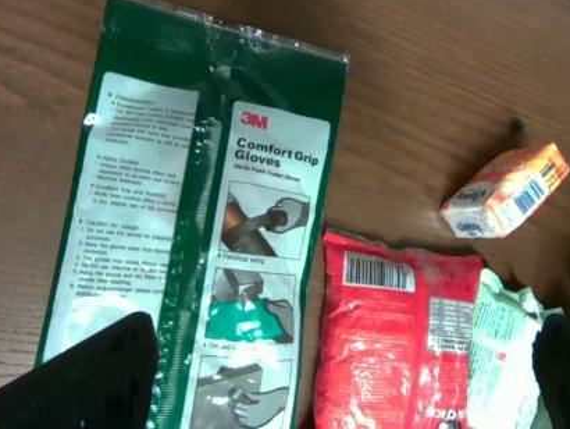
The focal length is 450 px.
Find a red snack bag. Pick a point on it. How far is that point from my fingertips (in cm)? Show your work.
Where the fingertips would meet: pixel (337, 339), depth ≈ 9.5 cm
Red snack bag: pixel (396, 326), depth ≈ 26.0 cm
Forward = object depth − fingertip depth = 26.0 − 9.5 = 16.5 cm
Right of the fingertips ≈ 3.2 cm
Down from the fingertips ≈ 5.1 cm
Total distance = √(forward² + right² + down²) = √(16.5² + 3.2² + 5.1²) = 17.6 cm
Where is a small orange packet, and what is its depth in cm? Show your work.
Location: (513, 184)
Opposite edges: (456, 236), (556, 147)
Size in the image = √((556 − 456)² + (236 − 147)²) = 134 px
True size ≈ 8.7 cm
Distance = focal length × true size ÷ size in the image = 450 × 8.7 ÷ 134 = 29.2 cm
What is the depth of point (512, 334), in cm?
29.6
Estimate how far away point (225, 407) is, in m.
0.240
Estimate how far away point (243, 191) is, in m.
0.252
